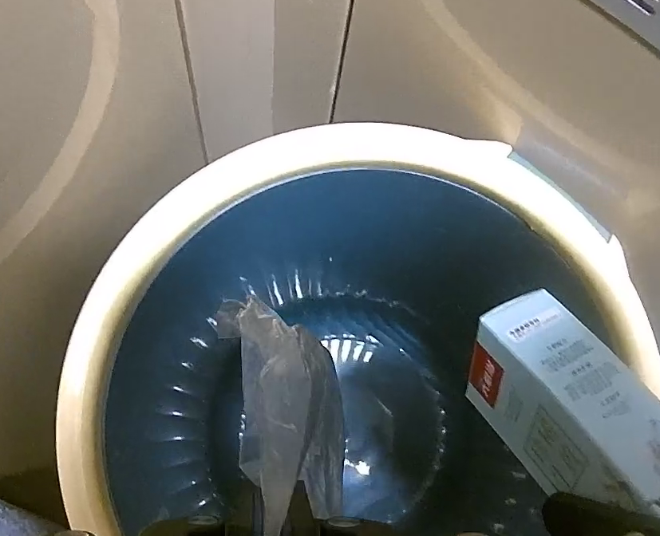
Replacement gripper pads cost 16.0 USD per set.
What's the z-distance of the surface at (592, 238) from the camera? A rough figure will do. around 11 inches
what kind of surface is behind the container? plain beige-brown panels with seams
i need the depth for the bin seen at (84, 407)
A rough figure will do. around 9 inches
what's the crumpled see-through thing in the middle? a clear plastic bag
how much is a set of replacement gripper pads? A set of replacement gripper pads costs 16.0 USD.
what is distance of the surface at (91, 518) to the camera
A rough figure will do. around 9 inches
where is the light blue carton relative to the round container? at its right side, over the opening
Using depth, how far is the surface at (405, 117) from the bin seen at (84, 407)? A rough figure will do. around 9 inches
